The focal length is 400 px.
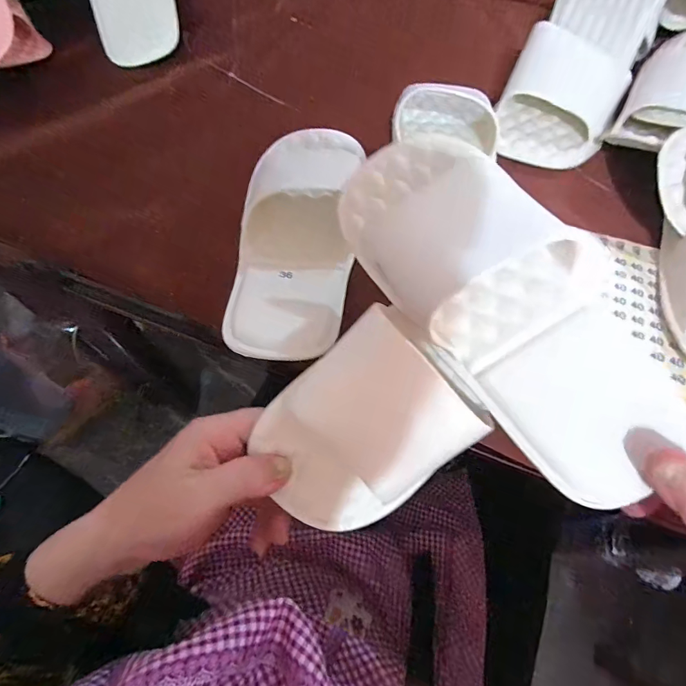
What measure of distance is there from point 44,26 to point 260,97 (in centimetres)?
24.1

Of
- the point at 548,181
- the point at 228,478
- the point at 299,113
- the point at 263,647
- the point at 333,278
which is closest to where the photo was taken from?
the point at 228,478

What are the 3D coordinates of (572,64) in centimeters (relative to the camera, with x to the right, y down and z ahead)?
(23.0, -28.0, 40.5)

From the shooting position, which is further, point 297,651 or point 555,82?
point 555,82

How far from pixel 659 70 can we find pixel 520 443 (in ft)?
1.570

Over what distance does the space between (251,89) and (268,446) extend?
0.418 metres

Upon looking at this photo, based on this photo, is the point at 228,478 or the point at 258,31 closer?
the point at 228,478

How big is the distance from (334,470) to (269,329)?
10.0cm

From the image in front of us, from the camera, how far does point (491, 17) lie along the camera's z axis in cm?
52.1

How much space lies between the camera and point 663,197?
332mm

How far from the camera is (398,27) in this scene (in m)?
0.530

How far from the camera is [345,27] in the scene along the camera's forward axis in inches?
20.64

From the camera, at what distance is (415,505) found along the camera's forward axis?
18.78 inches

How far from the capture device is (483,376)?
0.231 metres

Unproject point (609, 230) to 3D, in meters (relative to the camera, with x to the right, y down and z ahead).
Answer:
(0.239, -0.101, 0.361)

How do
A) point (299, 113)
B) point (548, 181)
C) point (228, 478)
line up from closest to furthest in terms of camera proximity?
1. point (228, 478)
2. point (548, 181)
3. point (299, 113)

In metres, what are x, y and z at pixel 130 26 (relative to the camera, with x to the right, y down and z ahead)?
(-0.237, -0.353, 0.450)

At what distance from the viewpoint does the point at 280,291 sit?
296 mm

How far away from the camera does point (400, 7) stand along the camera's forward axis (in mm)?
543

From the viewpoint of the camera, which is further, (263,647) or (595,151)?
(595,151)

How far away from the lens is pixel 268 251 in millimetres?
339

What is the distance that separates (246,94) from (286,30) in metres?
0.127

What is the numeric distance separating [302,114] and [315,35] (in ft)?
0.399
